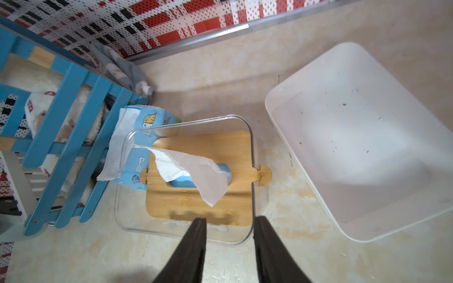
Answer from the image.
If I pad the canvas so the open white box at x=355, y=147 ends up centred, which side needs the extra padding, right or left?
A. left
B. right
B
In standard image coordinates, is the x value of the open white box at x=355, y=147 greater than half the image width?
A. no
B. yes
B
